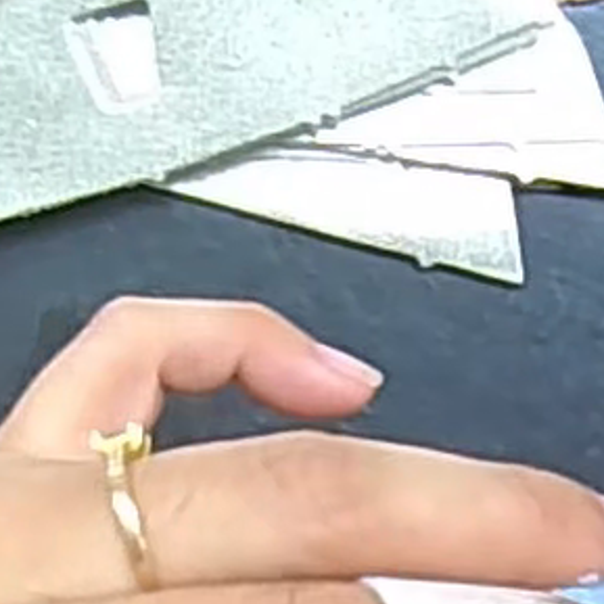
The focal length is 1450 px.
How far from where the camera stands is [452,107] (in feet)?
1.050

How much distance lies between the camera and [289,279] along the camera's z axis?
12.84 inches

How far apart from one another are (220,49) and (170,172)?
0.096 feet

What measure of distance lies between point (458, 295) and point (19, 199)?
0.328ft

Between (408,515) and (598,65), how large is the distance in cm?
18.8

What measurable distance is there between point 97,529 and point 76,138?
17.1cm

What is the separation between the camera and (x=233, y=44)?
316 millimetres

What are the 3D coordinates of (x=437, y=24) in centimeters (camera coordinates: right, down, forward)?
(3.0, -6.0, 31.4)

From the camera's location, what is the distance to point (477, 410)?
0.325 m

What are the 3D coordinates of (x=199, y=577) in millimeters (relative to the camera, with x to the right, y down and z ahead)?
(-11, 30, 160)

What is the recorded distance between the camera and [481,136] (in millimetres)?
321

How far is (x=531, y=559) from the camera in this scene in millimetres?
170

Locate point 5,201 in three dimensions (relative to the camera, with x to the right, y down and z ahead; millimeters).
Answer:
(-66, -22, 317)

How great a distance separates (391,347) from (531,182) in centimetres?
4.8

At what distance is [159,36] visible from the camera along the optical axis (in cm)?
31.6

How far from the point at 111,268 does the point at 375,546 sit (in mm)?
178

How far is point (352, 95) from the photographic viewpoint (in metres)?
0.316

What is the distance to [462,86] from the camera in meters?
0.320
